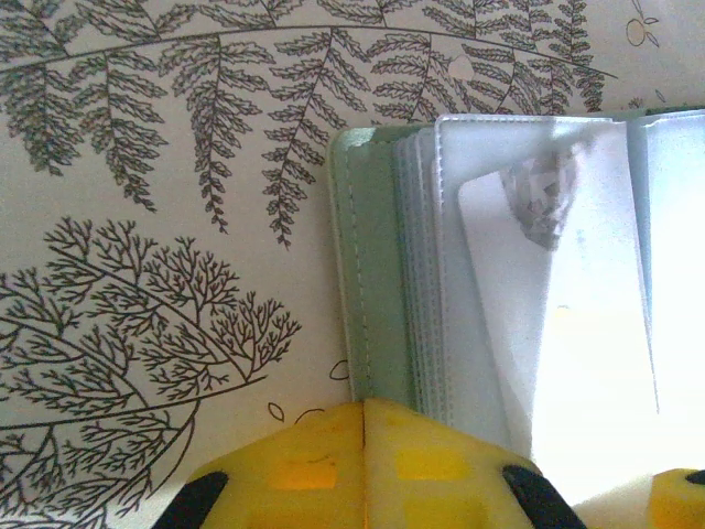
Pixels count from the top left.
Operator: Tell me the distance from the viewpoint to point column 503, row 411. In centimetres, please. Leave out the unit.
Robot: 9.9
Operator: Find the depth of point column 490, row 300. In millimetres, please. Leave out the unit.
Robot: 94
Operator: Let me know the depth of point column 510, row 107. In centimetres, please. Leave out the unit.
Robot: 10.9
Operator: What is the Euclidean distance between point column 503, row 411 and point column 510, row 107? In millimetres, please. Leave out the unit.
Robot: 75
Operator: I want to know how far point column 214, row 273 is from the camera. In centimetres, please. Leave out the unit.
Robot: 8.1
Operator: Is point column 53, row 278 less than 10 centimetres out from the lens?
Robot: yes
